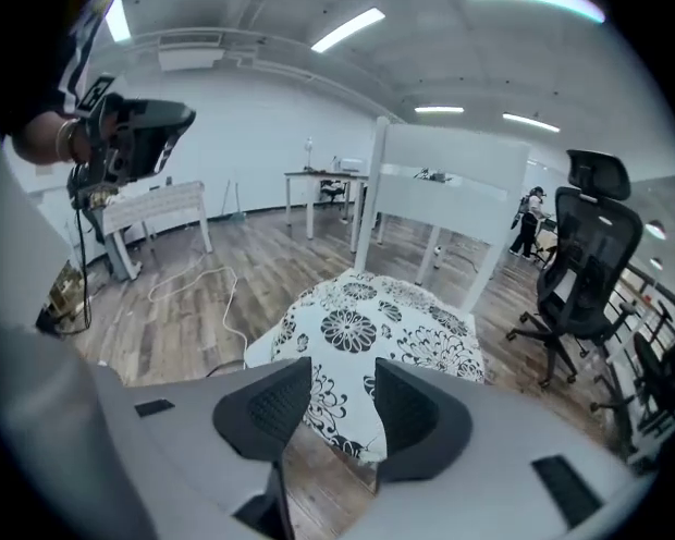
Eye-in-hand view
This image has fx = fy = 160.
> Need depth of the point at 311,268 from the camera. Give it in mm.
approximately 1400 mm
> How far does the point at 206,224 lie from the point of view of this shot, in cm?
approximately 146.9 cm
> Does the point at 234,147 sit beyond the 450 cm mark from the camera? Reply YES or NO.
NO
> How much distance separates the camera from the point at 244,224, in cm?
approximately 251.1 cm
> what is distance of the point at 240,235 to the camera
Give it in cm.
approximately 205.6 cm
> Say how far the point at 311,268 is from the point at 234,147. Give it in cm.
approximately 310.9 cm
